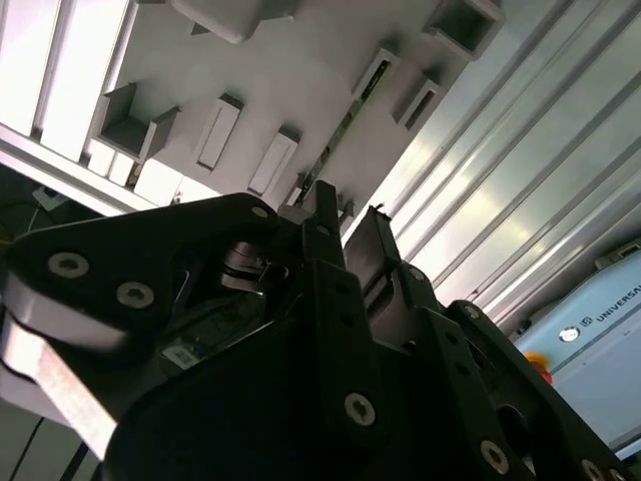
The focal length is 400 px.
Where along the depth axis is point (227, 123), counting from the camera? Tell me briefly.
Maybe 28cm.
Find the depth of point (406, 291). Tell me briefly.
Estimated at 11cm.
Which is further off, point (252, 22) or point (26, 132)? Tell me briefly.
point (26, 132)
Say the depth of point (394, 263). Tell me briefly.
It's 12cm away.
